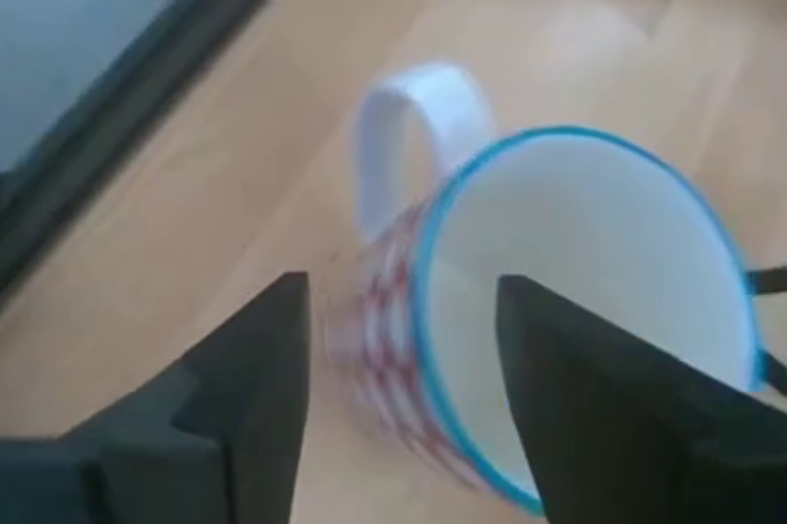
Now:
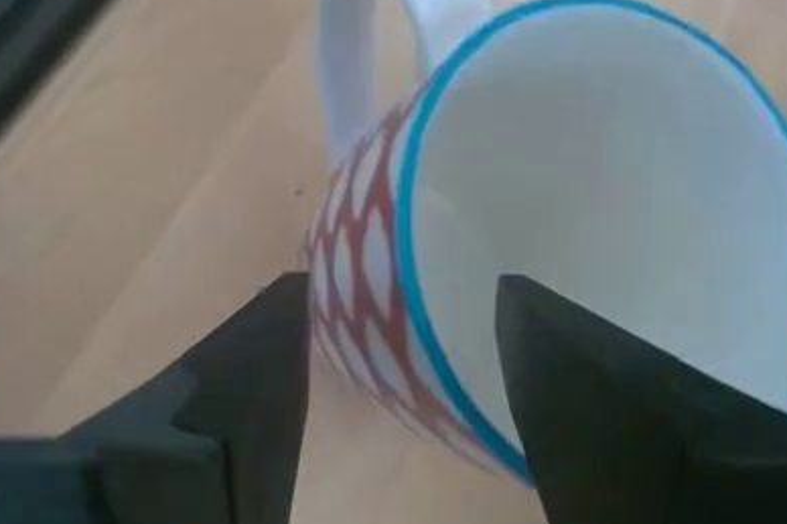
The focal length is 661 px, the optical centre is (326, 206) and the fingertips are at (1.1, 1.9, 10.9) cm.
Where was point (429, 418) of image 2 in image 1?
[438, 441]
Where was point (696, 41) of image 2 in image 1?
[653, 164]
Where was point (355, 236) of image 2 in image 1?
[384, 303]
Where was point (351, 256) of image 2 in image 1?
[377, 316]
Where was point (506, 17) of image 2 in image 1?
[501, 145]
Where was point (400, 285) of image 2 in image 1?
[416, 341]
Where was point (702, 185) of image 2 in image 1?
[660, 278]
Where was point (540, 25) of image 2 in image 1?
[529, 149]
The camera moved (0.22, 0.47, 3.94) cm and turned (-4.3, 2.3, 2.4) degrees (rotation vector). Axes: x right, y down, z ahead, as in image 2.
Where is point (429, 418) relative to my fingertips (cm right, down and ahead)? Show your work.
Same point in image 1: (438, 441)
Lens distortion: small
With the camera's turn undone = (438, 441) rotated by (4.3, -2.3, -2.4) degrees = (417, 381)
Shift in y = 381 − 418 = -37 px
Pixels from centre = 381 − 206 = 175 px
Depth = (focal length × move down − pixels from centre × move ahead) ÷ shift = (661 × 0.47 − 175 × 3.94) ÷ (-37) = (310.67 − 689.5) ÷ (-37) = -378.83 ÷ (-37) = 10.2 cm
Right of the camera = (x − centre x) × depth ÷ focal length = (429 − 326) × 10.2 ÷ 661 = 1.6 cm
Down from the camera = (y − centre y) × depth ÷ focal length = (418 − 206) × 10.2 ÷ 661 = 3.3 cm
Offset = (right, down, depth) − fingertips = (1.6, 3.3, 10.2) − (1.1, 1.9, 10.9) = (0.5, 1.4, -0.7) cm
Would closing now pinch that exact spot? maybe
